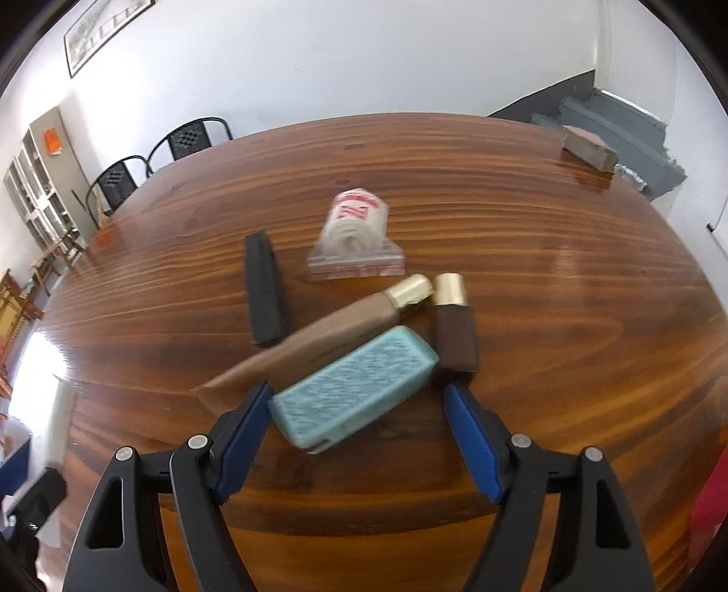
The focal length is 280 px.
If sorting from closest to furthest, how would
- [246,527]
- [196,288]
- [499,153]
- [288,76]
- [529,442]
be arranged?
[529,442] < [246,527] < [196,288] < [499,153] < [288,76]

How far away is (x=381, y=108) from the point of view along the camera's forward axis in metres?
1.32

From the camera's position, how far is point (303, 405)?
4.10 inches

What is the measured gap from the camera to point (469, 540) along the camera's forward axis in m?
0.08

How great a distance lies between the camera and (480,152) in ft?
0.98

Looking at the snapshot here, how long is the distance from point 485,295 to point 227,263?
0.19 meters

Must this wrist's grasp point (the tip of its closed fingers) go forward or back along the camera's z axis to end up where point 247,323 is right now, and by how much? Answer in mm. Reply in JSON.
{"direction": "forward", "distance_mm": 35}

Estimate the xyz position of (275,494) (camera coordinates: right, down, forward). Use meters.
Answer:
(-0.037, 0.082, 0.102)

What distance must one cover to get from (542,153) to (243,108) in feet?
5.68

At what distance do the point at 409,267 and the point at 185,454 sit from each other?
158 millimetres

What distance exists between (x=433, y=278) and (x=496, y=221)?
0.302 ft

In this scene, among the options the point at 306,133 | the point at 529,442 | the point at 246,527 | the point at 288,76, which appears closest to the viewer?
the point at 529,442

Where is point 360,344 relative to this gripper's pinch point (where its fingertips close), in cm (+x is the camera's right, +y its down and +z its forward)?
(-0.1, -2.1, 0.8)

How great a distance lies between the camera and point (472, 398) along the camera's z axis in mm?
97

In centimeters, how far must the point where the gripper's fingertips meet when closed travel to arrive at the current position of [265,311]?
5.9

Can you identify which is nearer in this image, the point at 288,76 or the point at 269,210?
the point at 269,210

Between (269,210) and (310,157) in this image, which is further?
(310,157)

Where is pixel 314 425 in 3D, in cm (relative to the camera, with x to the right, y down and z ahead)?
(-1.7, 4.3, 10.0)

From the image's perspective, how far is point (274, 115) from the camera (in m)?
1.35

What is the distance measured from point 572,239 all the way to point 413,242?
0.15 m

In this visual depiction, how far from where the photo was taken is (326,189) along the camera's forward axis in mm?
256

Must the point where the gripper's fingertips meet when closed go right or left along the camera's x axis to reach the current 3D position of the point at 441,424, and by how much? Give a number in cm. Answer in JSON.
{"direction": "right", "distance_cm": 3.6}

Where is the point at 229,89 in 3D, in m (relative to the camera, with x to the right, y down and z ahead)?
(-0.794, -1.359, 1.175)

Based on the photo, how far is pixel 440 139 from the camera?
334 millimetres

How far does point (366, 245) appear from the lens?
158mm

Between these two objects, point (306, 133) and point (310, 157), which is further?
point (306, 133)

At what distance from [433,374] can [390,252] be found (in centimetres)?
7.3
